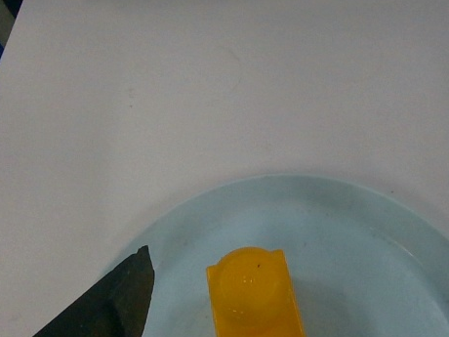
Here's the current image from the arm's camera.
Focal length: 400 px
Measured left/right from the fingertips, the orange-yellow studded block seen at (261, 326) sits 0.014 metres left.
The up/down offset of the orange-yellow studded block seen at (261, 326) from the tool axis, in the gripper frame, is 0.033 metres down.
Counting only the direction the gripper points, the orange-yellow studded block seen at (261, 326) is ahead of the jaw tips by 0.010 metres.
